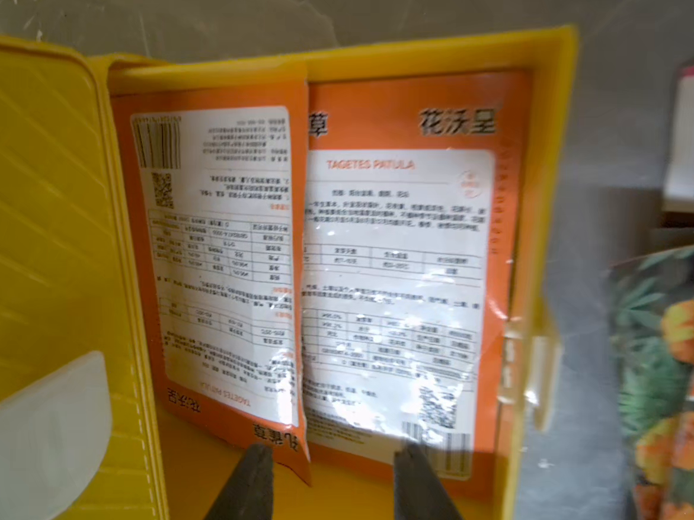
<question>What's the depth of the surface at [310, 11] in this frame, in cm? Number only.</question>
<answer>16.0</answer>
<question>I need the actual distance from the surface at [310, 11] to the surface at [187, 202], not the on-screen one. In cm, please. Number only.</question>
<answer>9.5</answer>
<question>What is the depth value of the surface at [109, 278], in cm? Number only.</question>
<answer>12.0</answer>
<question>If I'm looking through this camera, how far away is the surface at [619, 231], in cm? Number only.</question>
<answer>15.2</answer>
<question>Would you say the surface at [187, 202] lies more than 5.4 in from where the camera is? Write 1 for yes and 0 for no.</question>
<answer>1</answer>
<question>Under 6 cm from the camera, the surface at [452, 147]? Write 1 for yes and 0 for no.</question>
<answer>0</answer>
